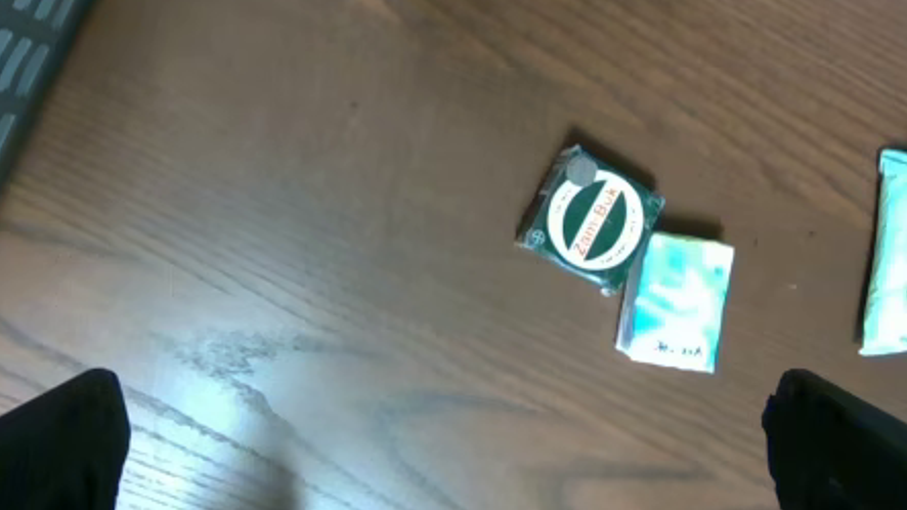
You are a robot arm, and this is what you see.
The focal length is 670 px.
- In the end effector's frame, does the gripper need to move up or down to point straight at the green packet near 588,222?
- down
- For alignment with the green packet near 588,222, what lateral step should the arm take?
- 8.3 cm to the right
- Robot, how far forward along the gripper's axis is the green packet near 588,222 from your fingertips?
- about 25.7 cm
